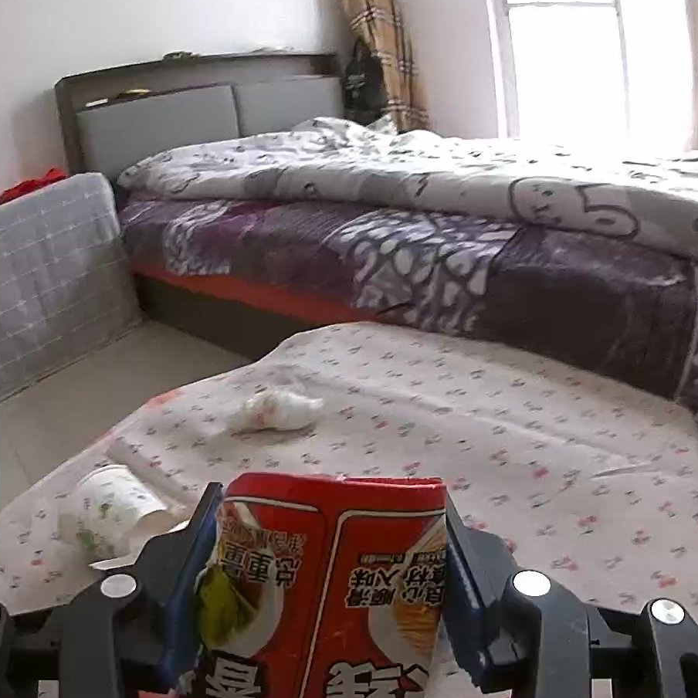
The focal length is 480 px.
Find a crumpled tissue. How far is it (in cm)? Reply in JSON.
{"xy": [278, 409], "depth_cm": 44.7}
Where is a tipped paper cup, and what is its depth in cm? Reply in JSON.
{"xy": [116, 512], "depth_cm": 31.7}
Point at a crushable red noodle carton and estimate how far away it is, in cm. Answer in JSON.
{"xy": [320, 647], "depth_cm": 8.0}
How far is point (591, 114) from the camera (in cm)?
194.4
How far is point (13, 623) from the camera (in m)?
0.063
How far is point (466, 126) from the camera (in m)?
2.415
